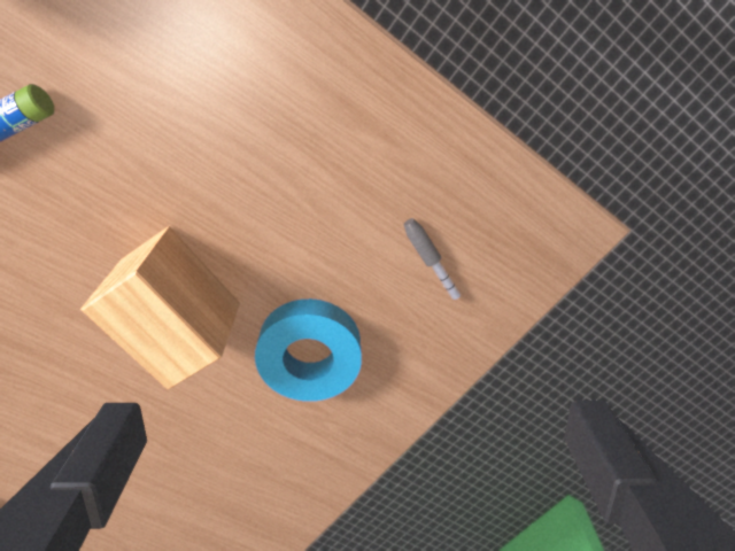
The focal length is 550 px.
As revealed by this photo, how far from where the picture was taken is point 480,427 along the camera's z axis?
1.560m

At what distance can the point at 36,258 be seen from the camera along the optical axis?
1.076ft

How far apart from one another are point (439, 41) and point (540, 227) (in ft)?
2.859

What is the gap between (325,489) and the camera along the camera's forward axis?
16.77 inches

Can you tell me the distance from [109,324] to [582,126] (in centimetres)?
112.1

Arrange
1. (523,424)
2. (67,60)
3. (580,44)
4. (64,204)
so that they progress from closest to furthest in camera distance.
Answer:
(67,60) → (64,204) → (580,44) → (523,424)

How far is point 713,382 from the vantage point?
4.958 ft

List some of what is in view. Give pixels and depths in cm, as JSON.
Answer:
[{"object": "plug", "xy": [430, 255], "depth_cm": 32.3}, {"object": "block", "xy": [165, 309], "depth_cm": 27.9}]

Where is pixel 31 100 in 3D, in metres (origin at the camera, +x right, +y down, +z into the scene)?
(-0.164, -0.086, 0.271)

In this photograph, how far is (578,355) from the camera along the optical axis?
1.453 metres

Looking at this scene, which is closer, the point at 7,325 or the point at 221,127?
the point at 221,127

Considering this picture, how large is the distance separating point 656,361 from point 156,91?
150.7 centimetres

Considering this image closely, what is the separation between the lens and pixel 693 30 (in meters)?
1.091

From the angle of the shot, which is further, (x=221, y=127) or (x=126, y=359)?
(x=126, y=359)

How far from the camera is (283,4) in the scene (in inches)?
10.60

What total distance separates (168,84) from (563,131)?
105.2cm

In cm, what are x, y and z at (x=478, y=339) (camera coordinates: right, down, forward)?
(7.3, 4.2, 36.5)

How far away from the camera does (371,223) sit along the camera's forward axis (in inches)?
12.77
